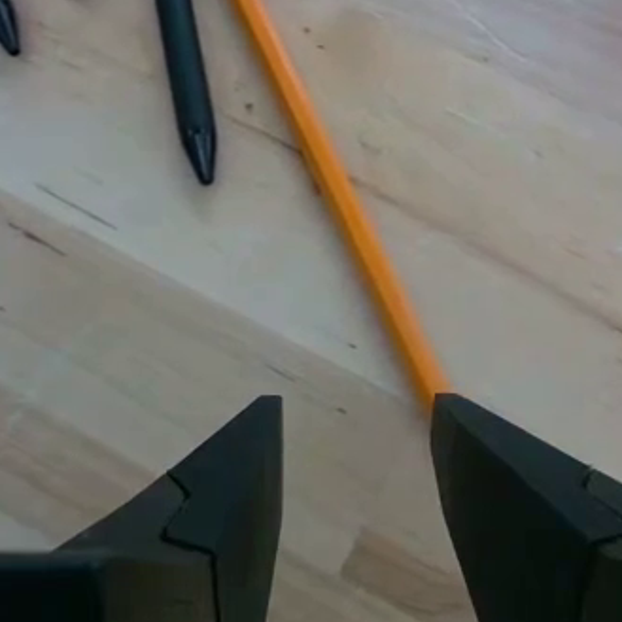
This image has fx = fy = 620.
End effector frame, image vertical: up or down toward the orange pencil at pixel (343, 203)?
=> Up
Could you tell me how far to the left or right the orange pencil at pixel (343, 203) is from the fingers? I need it in centimetres.
=> 0.2 cm to the left
how far ahead of the gripper tips is the orange pencil at pixel (343, 203) along its axis
I need it in centimetres.
=> About 6.3 cm
